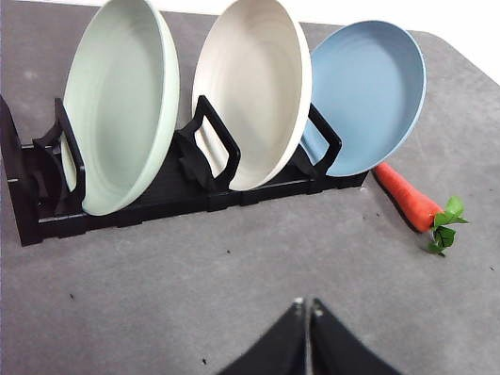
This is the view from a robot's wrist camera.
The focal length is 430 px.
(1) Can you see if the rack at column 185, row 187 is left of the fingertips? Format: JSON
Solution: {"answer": true}
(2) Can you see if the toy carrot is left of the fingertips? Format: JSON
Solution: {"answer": false}
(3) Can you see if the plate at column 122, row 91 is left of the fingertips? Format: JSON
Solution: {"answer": true}
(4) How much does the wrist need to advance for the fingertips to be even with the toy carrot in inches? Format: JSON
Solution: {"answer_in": 16.0}
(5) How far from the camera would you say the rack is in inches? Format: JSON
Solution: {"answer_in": 18.6}
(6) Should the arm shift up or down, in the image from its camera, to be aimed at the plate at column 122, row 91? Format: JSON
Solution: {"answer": "up"}
